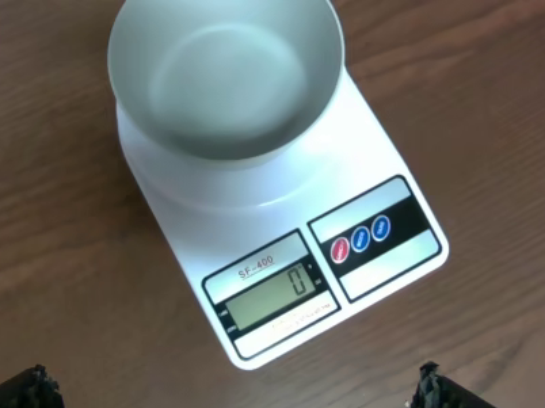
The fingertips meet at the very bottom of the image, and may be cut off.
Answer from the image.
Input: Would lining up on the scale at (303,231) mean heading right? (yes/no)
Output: Yes
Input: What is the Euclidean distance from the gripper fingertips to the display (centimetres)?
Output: 17
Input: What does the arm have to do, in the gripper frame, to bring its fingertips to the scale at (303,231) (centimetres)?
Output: right 4, then down 4, then forward 17
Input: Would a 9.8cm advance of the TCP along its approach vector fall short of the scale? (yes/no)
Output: Yes
